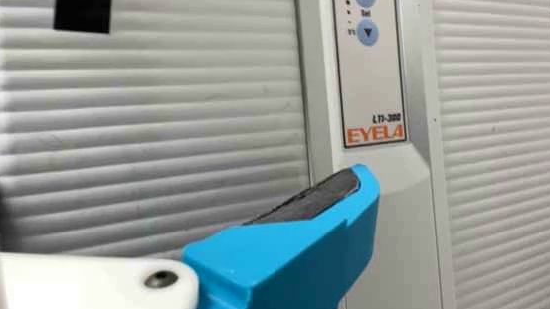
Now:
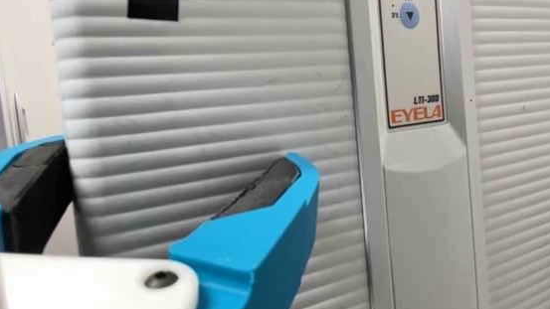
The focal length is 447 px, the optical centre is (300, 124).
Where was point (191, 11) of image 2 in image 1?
[124, 23]
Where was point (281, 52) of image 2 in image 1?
[225, 67]
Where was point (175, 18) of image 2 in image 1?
[106, 30]
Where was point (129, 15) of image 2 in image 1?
[55, 27]
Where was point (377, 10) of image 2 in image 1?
[332, 25]
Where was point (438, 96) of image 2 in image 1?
[399, 116]
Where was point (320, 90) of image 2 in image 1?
[268, 108]
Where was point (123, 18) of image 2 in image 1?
[49, 30]
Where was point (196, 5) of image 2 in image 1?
[130, 17]
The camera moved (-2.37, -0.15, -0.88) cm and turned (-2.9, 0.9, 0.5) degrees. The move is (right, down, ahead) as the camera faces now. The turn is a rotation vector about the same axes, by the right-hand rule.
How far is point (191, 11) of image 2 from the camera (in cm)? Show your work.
Match in image 1: (124, 23)
Lens distortion: small
Corrected for the turn = (124, 23) rotated by (2.9, -0.9, -0.5) degrees = (113, 0)
Disparity in x = 113 − 191 = -78 px
Pixels from centre = 113 − 300 = -187 px
Depth = (focal length × move right − pixels from centre × move ahead) / disparity = (447 × (-2.37) − (-187) × (-0.88)) / (-78) = (-1059.39 − 164.56) / (-78) = -1223.95 / (-78) = 15.7 cm
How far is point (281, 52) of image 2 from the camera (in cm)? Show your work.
Match in image 1: (225, 67)
Lens distortion: small
Corrected for the turn = (225, 67) rotated by (2.9, -0.9, -0.5) degrees = (217, 44)
Disparity in x = 217 − 281 = -64 px
Pixels from centre = 217 − 300 = -83 px
Depth = (focal length × move right − pixels from centre × move ahead) / disparity = (447 × (-2.37) − (-83) × (-0.88)) / (-64) = (-1059.39 − 73.04) / (-64) = -1132.43 / (-64) = 17.7 cm
